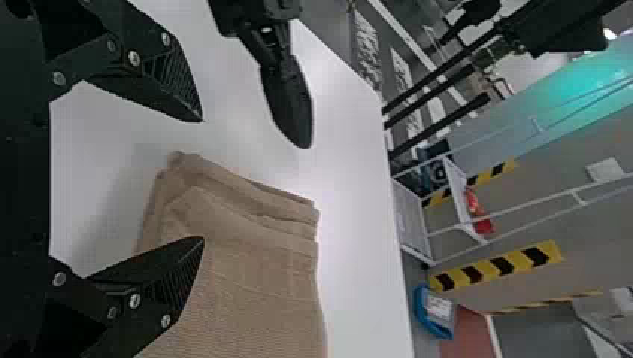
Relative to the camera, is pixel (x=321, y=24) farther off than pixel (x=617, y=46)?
yes
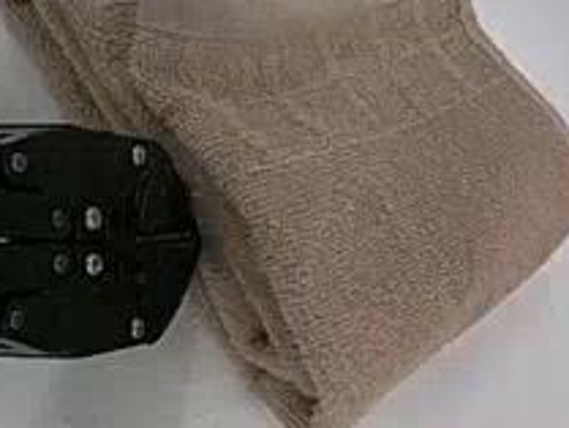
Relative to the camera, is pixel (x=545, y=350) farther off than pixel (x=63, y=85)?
yes
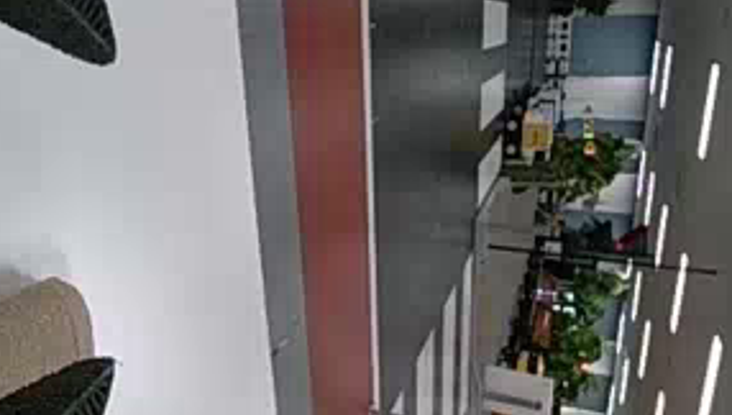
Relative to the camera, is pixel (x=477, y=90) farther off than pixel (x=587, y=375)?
no
